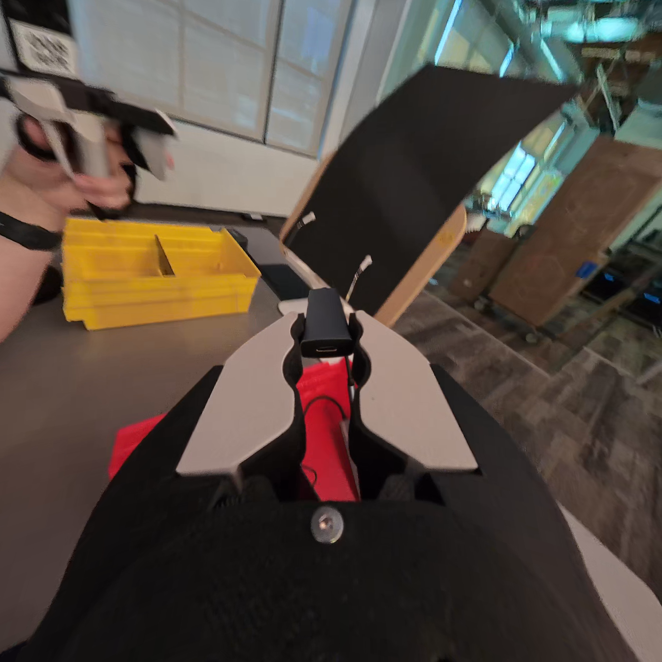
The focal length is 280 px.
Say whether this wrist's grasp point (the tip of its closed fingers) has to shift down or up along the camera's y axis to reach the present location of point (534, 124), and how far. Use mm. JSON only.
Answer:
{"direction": "up", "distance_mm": 270}

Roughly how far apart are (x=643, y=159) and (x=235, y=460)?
3193 millimetres

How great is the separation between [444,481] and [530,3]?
4963 mm

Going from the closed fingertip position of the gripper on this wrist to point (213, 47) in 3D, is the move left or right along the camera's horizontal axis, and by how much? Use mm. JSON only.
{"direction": "left", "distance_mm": 971}

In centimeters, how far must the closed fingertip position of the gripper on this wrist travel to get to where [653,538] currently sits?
219.5

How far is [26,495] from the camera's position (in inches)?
10.67

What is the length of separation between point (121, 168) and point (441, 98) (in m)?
0.49

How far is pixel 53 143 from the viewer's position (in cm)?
20.5

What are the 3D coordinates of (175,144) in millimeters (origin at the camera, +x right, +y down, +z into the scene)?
(-1390, -1661, 2480)

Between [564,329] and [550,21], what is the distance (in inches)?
130.68

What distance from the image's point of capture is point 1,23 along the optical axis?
5.431 ft

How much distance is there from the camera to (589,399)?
223.6 cm

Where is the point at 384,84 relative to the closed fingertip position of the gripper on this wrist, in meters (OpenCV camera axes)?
(0.591, -2.684, 2.889)

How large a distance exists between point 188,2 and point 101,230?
9.296ft

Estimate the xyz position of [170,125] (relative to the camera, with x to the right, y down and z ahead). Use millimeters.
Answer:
(-131, -167, 226)

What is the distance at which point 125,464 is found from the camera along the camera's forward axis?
0.06 metres

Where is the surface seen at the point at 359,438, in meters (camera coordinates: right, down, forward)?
(0.007, 0.028, 0.072)

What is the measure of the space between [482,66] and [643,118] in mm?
3071

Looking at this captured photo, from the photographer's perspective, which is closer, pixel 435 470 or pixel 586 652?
pixel 586 652

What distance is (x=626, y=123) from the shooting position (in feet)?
15.57

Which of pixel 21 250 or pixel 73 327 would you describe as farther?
pixel 73 327

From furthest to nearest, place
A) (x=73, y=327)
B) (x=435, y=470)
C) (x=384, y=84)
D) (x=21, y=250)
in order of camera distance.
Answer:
(x=384, y=84)
(x=73, y=327)
(x=21, y=250)
(x=435, y=470)

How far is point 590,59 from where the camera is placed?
4.01 meters

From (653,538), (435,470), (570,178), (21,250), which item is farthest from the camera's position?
(570,178)

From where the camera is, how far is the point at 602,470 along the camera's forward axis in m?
1.61

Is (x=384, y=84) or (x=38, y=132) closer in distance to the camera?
(x=38, y=132)

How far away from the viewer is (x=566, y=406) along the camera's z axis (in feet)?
6.73
